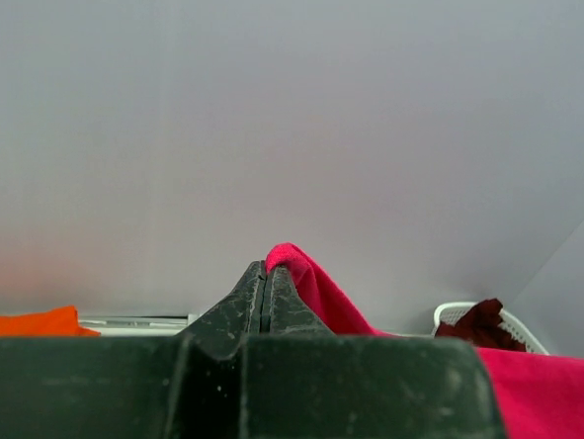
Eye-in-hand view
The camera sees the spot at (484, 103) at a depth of 59.5 cm.
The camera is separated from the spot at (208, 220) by 63.6 cm.
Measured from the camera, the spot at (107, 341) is 3.4 cm away.
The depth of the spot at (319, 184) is 63.2 cm.
